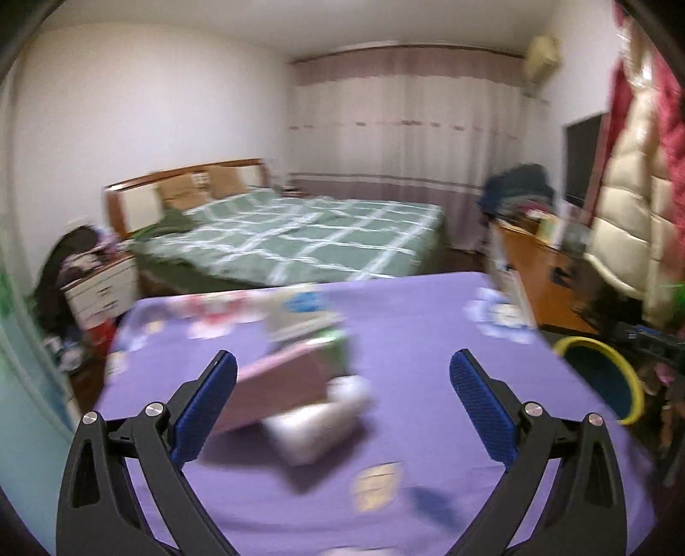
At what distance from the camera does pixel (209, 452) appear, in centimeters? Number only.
18.0
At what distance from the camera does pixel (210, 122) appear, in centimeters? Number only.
209.2
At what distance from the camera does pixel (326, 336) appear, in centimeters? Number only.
26.6
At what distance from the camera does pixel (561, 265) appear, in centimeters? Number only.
102.7
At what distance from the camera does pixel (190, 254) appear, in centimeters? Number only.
115.7
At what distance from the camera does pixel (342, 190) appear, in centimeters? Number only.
320.6
